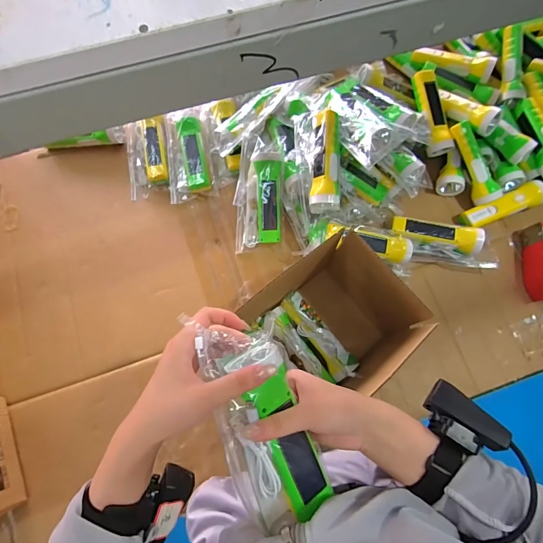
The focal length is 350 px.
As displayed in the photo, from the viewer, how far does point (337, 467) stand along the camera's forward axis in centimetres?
39.9

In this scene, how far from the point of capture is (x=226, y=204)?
0.719m

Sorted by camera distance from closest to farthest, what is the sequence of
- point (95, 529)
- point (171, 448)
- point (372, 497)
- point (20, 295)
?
point (95, 529), point (372, 497), point (171, 448), point (20, 295)

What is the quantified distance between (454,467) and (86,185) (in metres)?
0.782

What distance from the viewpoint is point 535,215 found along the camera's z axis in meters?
0.725

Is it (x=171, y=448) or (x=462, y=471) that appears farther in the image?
(x=171, y=448)

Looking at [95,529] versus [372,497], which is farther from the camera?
[372,497]

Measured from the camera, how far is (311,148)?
2.058ft

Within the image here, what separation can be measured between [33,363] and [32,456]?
0.500 feet

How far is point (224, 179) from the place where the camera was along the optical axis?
0.738 meters

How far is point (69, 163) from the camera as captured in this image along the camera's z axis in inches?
29.91

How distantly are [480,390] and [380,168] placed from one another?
17.72 inches

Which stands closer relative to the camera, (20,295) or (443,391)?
(443,391)

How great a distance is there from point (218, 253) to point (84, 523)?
47.8cm

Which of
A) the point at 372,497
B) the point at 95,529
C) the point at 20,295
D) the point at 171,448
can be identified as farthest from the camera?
the point at 20,295

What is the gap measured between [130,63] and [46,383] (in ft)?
1.996

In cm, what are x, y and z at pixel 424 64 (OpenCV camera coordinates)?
(32.9, -44.6, 76.0)

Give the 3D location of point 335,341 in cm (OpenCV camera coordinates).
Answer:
(10.4, 11.5, 57.8)

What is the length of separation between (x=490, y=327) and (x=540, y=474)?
1.635 m

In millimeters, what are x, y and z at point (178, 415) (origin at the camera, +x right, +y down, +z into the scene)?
(-77, 119, 292)

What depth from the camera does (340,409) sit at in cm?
31.3

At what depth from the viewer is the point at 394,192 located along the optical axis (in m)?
0.686

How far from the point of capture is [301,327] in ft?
1.969
